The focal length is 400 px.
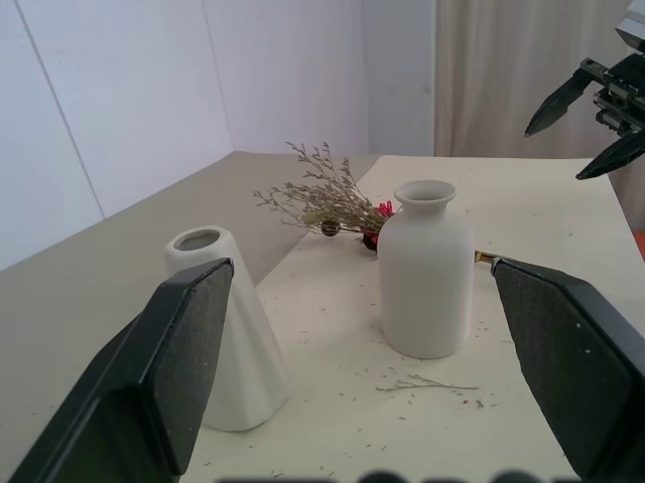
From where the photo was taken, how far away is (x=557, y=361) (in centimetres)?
7.7

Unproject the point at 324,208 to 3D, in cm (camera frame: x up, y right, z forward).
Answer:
(4.3, 0.1, 46.7)

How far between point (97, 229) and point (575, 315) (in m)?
0.715

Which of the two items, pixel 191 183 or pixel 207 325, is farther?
pixel 191 183

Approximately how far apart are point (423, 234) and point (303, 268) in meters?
0.221

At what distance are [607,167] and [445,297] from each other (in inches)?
7.89

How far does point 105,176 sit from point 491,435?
0.676 metres

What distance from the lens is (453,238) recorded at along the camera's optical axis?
0.285 meters

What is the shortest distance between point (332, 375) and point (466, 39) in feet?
4.538

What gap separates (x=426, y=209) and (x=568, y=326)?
21.6 cm

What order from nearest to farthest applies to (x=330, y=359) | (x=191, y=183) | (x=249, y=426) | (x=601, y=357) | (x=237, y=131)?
(x=601, y=357) → (x=249, y=426) → (x=330, y=359) → (x=191, y=183) → (x=237, y=131)

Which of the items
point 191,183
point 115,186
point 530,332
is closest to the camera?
point 530,332

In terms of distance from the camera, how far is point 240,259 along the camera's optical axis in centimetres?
25.7

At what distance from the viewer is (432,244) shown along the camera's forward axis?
283 millimetres

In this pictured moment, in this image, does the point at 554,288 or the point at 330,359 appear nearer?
the point at 554,288

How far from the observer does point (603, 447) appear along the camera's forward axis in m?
0.065

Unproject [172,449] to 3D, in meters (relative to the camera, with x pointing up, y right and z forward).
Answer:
(-0.034, -0.025, 0.066)

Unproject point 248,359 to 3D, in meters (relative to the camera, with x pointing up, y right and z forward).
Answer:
(-0.077, -0.050, 0.265)

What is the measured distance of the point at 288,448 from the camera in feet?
0.894

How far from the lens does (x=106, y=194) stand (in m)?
0.675

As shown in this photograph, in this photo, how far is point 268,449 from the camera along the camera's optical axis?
27.3 centimetres

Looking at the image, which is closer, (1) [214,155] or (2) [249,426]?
(2) [249,426]

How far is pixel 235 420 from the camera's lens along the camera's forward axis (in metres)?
0.275
